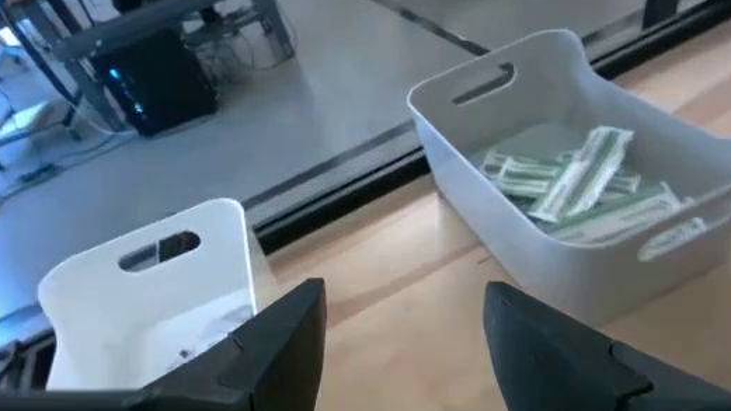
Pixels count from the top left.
[request] What is the depth separation between the surface at [89, 341] and the surface at [94, 195], the farther of the two, in m? Tell me briefly.
[reply] The extra depth of the surface at [94, 195] over the surface at [89, 341] is 2.14 m.
